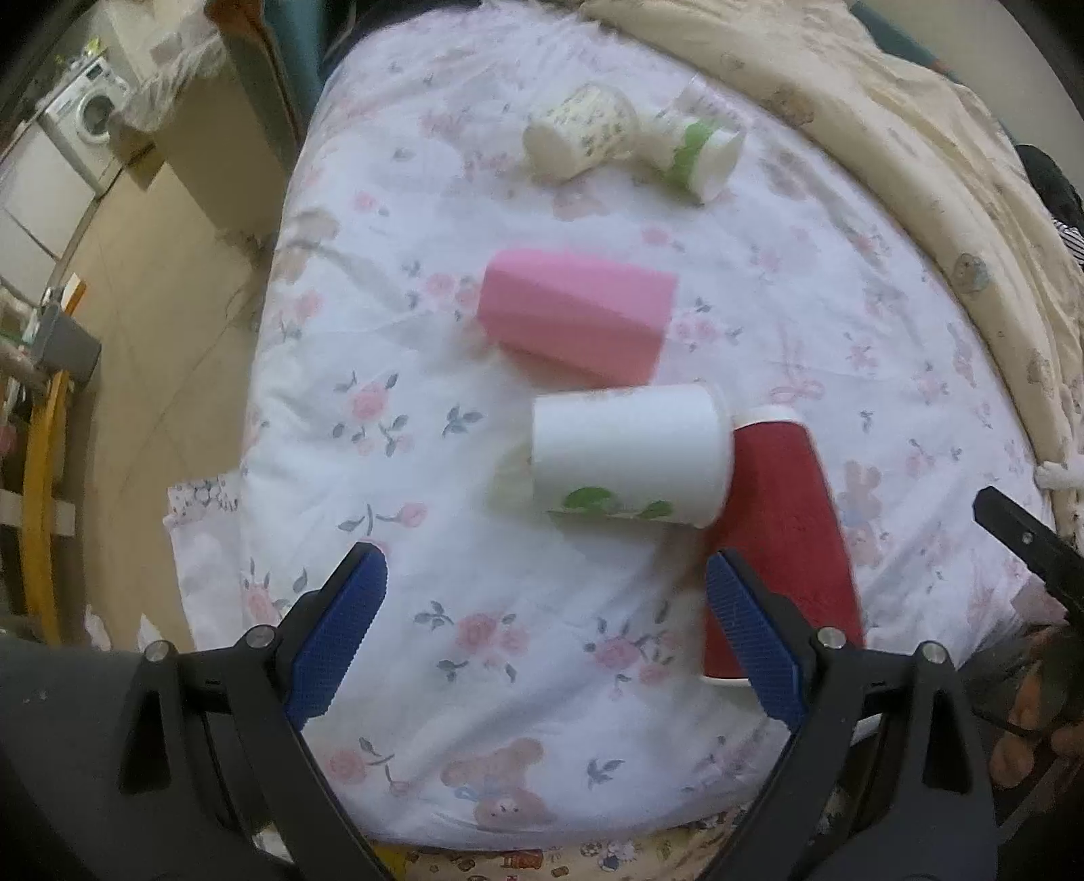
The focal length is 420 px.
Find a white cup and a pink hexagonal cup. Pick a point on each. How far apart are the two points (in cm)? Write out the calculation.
White cup: pixel (652, 451), depth ≈ 16.6 cm
Pink hexagonal cup: pixel (596, 316), depth ≈ 19.0 cm
Gap in the image plane ≈ 6.5 cm
Depth gap = 19.0 - 16.6 = 2.4 cm
Straight-line distance = sqrt(gap in the image plane^2 + depth gap^2) = sqrt(6.5^2 + 2.4^2) = 6.9 cm
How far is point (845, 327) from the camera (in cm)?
27.1
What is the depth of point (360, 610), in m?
0.09
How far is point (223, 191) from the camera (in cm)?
54.0
